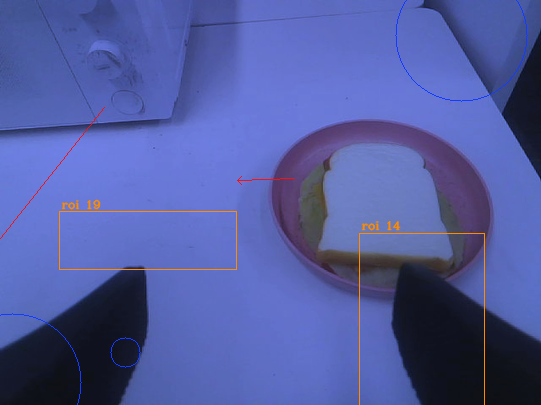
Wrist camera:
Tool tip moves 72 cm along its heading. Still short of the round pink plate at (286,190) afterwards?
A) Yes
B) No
B) No
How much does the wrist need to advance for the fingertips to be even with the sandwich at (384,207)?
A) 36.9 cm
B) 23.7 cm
B) 23.7 cm
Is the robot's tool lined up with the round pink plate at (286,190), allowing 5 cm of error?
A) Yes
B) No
B) No
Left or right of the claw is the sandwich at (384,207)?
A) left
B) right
B) right
